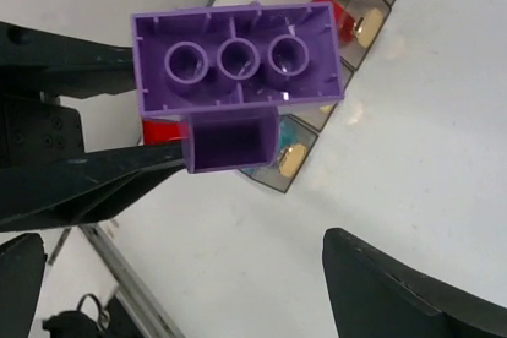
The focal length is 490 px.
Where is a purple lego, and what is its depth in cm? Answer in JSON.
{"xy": [217, 69], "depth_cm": 14.8}
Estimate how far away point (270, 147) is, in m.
0.17
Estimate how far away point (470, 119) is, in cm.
43.7
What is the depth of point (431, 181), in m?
0.45
